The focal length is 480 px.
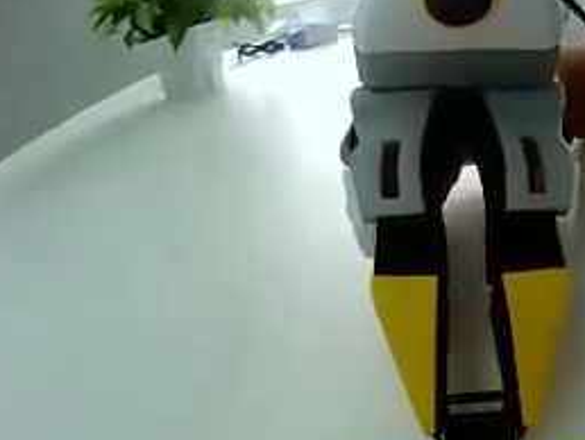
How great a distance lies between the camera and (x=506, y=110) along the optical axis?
165mm

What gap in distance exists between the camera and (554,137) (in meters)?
0.152

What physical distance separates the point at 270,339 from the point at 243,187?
7.44 inches

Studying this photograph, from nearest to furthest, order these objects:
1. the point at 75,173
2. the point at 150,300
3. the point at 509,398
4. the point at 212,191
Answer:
the point at 509,398 → the point at 150,300 → the point at 212,191 → the point at 75,173

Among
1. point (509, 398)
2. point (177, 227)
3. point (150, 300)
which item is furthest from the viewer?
point (177, 227)

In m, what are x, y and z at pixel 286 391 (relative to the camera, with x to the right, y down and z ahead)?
(-0.005, 0.064, 0.175)

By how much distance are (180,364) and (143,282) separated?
8.8cm

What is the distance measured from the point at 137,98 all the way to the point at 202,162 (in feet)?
2.433

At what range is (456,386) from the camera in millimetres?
151

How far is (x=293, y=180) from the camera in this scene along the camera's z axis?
35.9cm

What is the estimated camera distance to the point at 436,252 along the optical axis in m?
0.141

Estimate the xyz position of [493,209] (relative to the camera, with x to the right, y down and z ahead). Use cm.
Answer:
(6.8, -0.4, 15.3)

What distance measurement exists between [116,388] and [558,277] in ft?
0.625

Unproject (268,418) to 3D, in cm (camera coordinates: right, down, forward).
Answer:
(-1.2, 7.0, 16.5)

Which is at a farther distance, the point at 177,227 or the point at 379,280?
the point at 177,227

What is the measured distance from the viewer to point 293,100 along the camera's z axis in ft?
2.015

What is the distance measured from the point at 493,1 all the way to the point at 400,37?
0.035m

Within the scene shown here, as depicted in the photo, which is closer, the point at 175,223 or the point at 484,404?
the point at 484,404

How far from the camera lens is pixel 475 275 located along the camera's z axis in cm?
20.1

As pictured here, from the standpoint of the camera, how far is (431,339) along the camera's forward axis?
0.423ft

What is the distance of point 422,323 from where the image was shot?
132 millimetres

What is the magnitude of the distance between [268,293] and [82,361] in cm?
10.9

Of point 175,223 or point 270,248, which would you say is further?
point 175,223
